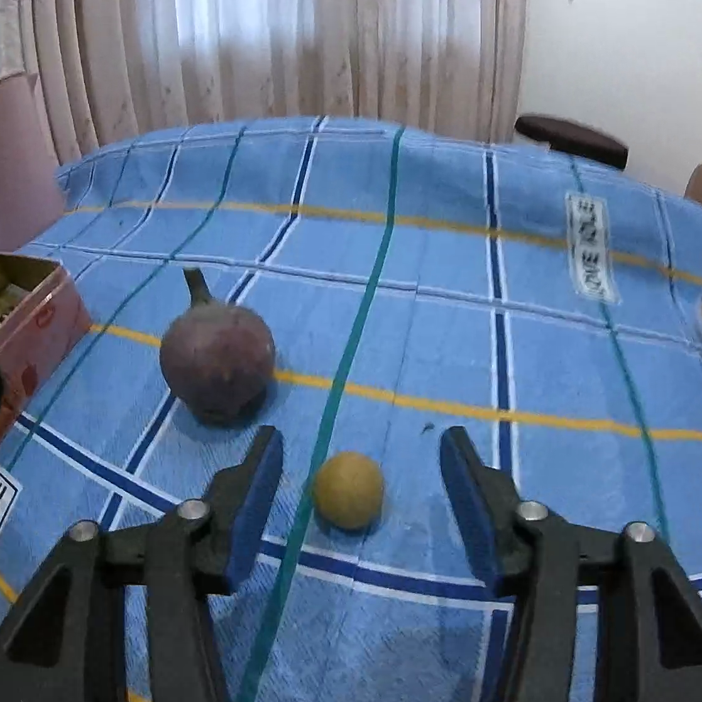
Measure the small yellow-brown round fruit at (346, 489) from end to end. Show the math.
True span ~ 2.4 cm
Opposite edges: (313, 484), (383, 496)
Span in pixels = sqrt((383 - 313)**2 + (496 - 484)**2) = 71 px
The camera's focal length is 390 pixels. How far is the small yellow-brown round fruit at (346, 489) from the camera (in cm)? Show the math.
Distance = focal length * true span / span in pixels = 390 * 2.4 / 71 = 13.2 cm
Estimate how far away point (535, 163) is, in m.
0.26
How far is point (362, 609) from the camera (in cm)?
10.4
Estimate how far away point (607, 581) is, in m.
0.06
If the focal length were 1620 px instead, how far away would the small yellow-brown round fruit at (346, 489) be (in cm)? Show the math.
Distance = focal length * true span / span in pixels = 1620 * 2.4 / 71 = 54.8 cm
